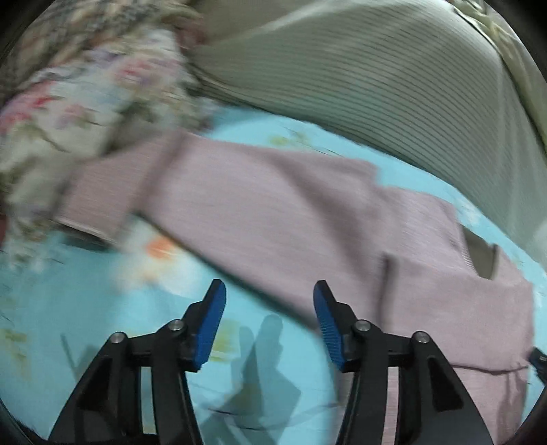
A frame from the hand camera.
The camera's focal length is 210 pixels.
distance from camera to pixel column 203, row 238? Roughly 0.177 m.
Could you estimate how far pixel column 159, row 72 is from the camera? Roughly 0.233 m.
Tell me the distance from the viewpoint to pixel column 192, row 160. Roughly 0.227 m.
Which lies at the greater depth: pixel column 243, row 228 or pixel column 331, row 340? Pixel column 243, row 228.
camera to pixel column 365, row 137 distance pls Roughly 0.319 m.
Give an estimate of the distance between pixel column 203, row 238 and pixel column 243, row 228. Roughly 0.036 m.
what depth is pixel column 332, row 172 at Roughly 0.201 m.
